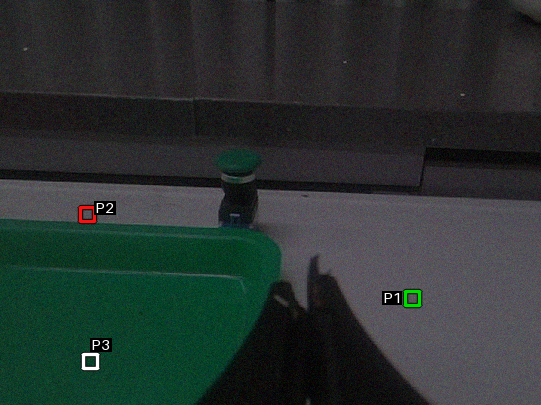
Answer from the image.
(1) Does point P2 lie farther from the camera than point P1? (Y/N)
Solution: Y.
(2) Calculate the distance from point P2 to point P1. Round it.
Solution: Roughly 30 centimeters.
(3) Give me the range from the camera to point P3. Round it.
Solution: I'd estimate 36 centimeters.
